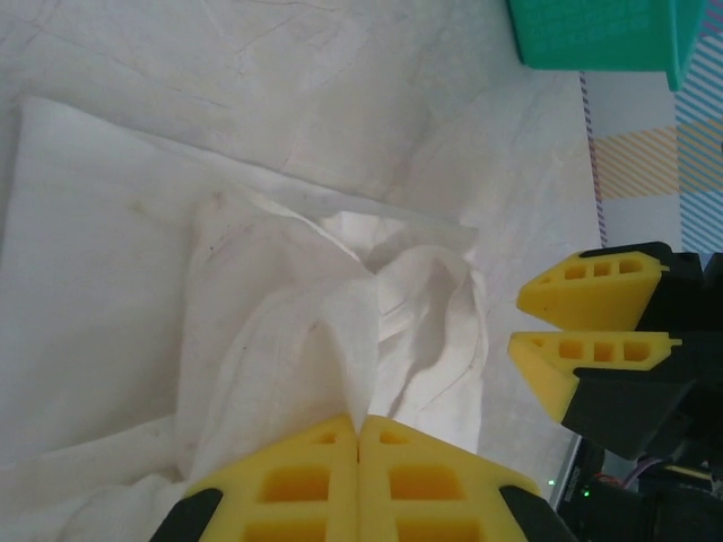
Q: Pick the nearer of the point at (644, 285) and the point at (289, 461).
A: point at (289, 461)
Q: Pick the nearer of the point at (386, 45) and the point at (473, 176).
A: point at (386, 45)
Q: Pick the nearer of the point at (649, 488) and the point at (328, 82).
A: point at (328, 82)
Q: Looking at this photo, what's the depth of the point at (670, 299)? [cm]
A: 19.4
